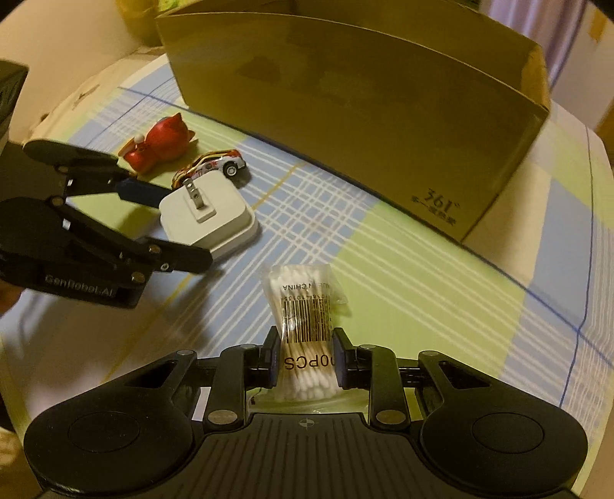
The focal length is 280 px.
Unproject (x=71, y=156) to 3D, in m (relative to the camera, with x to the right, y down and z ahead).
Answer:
(-0.160, -0.075, 0.137)

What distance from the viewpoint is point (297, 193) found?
8.94 inches

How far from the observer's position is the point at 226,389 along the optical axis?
69 mm

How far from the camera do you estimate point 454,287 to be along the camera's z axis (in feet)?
0.612

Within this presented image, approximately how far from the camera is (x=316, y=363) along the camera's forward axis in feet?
0.407

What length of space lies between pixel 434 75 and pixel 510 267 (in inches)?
6.36

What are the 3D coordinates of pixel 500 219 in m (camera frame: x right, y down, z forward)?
(0.172, -0.041, 0.209)

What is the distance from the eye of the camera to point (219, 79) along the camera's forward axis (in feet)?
0.694

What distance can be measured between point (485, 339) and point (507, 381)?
0.037m

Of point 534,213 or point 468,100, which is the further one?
point 534,213

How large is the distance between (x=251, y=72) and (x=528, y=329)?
29.1 cm

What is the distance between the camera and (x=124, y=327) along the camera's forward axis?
0.179 metres

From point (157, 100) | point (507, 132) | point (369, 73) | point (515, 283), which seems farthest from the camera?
point (157, 100)

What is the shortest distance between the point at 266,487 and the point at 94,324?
21.4 centimetres

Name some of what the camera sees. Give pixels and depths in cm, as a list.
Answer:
- red figurine (161, 146): 22.1 cm
- open cardboard box (364, 96): 14.9 cm
- red-and-white toy car (211, 165): 21.4 cm
- white plug adapter (208, 214): 18.2 cm

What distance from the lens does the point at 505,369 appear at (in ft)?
0.518

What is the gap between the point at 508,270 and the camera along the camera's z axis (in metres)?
0.189

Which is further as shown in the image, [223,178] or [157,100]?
[157,100]
